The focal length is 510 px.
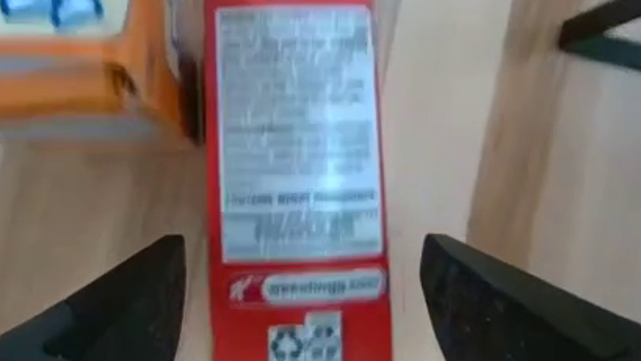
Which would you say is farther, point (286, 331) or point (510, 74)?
point (510, 74)

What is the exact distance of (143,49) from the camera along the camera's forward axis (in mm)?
64

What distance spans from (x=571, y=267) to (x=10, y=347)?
0.205 m

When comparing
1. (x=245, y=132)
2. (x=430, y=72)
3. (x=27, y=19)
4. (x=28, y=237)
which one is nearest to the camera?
(x=27, y=19)

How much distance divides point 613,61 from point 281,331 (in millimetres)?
181

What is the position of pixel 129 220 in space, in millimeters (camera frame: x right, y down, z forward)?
(-69, 14, 177)

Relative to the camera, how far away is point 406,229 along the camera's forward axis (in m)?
0.198

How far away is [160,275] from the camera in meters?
0.083

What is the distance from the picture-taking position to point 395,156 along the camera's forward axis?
0.198m

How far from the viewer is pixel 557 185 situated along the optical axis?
21.1 centimetres

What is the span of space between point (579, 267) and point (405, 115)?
0.091 meters

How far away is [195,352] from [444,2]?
6.40 inches

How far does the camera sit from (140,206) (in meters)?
0.178

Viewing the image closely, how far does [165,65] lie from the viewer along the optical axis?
0.268 feet

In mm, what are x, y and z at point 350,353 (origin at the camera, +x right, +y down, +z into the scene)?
(6, 38, 115)

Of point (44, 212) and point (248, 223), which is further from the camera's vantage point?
point (44, 212)

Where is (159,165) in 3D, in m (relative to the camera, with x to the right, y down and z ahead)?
(-0.059, -0.005, 0.180)

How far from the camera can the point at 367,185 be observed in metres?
0.114

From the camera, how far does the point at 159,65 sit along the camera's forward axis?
7.6 centimetres

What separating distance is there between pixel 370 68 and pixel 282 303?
0.181 ft

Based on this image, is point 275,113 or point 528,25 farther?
point 528,25

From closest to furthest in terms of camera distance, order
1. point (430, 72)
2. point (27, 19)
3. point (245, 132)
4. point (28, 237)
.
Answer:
1. point (27, 19)
2. point (245, 132)
3. point (28, 237)
4. point (430, 72)

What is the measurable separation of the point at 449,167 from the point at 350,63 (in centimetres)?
10.0
